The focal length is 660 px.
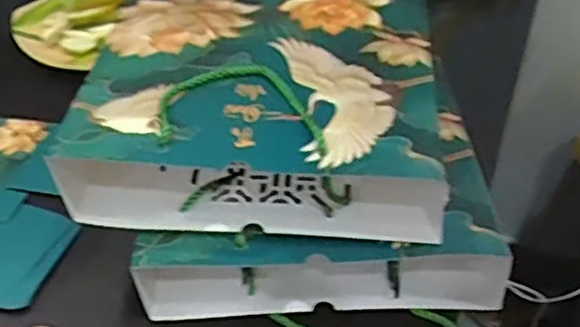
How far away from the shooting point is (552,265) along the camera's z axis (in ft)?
4.52

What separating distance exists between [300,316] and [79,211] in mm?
176

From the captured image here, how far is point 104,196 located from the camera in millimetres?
472

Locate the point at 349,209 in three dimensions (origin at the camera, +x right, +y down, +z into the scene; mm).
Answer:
(41, 32, 463)

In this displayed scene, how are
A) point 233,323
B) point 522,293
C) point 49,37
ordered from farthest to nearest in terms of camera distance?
point 522,293, point 49,37, point 233,323

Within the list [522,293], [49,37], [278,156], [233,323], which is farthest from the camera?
[522,293]

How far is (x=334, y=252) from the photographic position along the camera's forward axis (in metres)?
0.45

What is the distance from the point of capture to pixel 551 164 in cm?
117.6

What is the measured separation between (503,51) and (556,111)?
22.4cm

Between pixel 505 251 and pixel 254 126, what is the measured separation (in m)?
0.18

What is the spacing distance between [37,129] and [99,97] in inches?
9.03

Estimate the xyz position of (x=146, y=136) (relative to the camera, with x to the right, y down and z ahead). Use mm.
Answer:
(-95, -18, 430)

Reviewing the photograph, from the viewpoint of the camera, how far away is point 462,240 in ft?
1.48

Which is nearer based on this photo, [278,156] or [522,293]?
[278,156]

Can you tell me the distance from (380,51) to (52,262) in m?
0.30

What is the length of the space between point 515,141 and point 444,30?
38.3 centimetres

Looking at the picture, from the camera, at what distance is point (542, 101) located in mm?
1094

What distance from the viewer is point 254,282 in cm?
49.1

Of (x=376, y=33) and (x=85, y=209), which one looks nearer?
(x=85, y=209)

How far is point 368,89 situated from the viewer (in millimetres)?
468

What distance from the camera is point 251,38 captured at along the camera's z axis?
1.679ft

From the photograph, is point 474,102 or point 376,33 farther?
point 474,102

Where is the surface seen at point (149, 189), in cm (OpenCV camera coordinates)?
(-10.5, 2.0, 48.6)
